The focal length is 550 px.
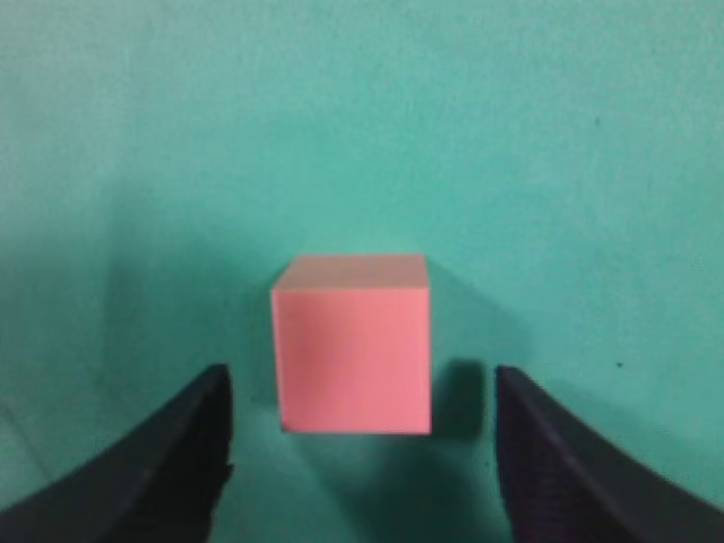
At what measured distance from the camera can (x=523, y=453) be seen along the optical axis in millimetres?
98

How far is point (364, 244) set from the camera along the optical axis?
13.6 cm

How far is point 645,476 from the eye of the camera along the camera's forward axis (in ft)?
0.259

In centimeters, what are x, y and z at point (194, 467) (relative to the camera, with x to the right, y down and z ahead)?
(-2.9, 3.6, 9.3)

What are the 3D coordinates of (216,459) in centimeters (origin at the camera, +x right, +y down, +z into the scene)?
(-2.8, 4.0, 10.6)

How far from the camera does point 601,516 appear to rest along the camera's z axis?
7.1 cm

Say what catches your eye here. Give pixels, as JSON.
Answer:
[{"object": "pink cube", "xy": [352, 343]}]

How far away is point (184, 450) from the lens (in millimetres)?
89

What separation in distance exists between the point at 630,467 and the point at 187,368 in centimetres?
10.9

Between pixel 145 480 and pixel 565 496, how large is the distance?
59 millimetres

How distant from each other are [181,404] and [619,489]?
6.9 cm

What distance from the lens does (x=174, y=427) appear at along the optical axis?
0.088 metres

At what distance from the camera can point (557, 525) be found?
8.5cm

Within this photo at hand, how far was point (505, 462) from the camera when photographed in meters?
0.108
